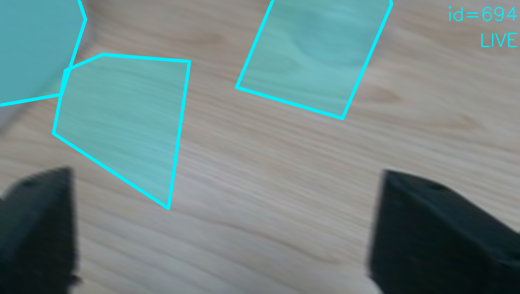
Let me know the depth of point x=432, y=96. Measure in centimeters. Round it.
About 25 cm.
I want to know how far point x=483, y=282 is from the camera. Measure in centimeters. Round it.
About 8 cm.
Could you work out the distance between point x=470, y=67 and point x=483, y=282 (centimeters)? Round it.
About 21 cm.
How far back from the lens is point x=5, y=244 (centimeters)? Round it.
About 6 cm.
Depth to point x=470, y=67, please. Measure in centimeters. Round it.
About 26 cm.
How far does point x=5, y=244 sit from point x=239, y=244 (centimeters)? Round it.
About 13 cm.
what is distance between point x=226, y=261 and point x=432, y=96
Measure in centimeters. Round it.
About 13 cm.
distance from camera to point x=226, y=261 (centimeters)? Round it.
About 18 cm.
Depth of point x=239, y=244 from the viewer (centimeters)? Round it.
About 18 cm.
